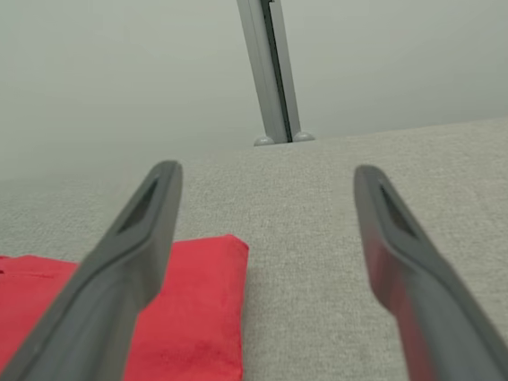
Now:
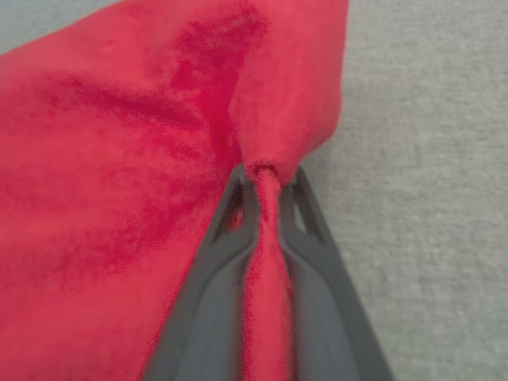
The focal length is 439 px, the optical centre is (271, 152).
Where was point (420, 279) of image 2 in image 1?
hidden
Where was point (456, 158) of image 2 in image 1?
hidden
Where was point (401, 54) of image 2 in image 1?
hidden
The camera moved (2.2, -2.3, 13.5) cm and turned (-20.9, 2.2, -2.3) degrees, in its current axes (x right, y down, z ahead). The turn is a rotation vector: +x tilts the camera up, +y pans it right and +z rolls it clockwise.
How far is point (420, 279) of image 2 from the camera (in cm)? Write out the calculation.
Same point in image 1: hidden, so can't triangulate
Estimated depth ≈ 10.8 cm
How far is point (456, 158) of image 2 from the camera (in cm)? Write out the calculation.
Same point in image 1: hidden, so can't triangulate
Estimated depth ≈ 13.1 cm
